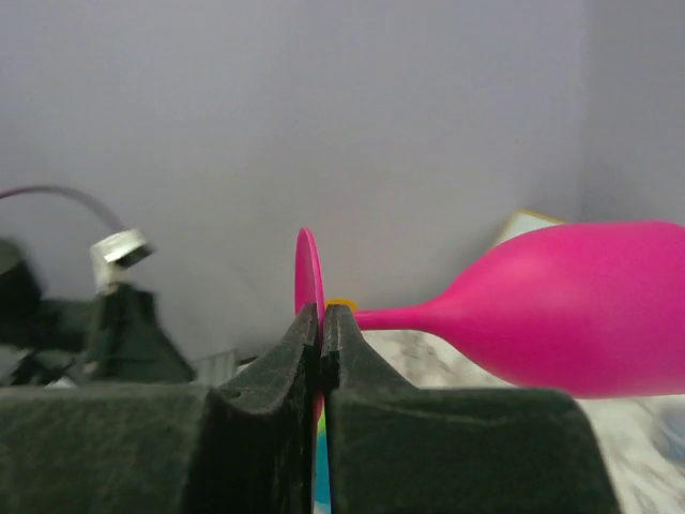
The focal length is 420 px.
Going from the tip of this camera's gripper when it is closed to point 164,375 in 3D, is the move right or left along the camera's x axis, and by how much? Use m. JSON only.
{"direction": "left", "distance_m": 0.181}

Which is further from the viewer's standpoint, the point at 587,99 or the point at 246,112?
the point at 587,99

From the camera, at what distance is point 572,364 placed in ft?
0.52

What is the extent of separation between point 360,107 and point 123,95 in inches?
13.37

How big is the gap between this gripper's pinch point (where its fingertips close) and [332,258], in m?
0.64

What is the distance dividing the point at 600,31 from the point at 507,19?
14.2 cm

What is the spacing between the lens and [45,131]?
0.59 meters

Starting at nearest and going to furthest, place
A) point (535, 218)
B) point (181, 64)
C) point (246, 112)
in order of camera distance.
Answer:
1. point (181, 64)
2. point (246, 112)
3. point (535, 218)

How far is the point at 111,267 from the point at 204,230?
279 millimetres

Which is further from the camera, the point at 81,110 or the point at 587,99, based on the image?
the point at 587,99

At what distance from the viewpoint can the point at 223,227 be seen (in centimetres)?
72.0

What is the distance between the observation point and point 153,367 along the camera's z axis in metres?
0.44

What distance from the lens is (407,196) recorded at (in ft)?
2.45

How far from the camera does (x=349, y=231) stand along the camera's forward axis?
0.77 metres

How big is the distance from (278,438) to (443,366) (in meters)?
0.73

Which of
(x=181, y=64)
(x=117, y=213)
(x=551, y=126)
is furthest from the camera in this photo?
(x=551, y=126)

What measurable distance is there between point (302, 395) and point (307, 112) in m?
0.62

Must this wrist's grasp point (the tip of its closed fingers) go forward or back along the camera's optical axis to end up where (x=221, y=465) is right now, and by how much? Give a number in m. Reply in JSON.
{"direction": "back", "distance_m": 0.116}

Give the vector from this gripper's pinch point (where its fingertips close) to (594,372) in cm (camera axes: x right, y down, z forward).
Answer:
(10.2, 2.5, 0.9)

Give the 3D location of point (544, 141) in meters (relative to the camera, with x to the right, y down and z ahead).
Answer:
(0.350, -0.205, 0.734)

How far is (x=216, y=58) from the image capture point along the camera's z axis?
577 millimetres

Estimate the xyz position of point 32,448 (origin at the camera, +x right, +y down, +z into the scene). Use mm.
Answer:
(-23, 14, 31)

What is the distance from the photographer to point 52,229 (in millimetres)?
678

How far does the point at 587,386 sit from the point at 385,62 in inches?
22.50

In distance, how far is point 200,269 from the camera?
2.488 feet

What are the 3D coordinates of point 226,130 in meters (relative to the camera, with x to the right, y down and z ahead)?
(-0.178, -0.194, 0.633)

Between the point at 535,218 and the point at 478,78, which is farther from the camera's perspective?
the point at 535,218
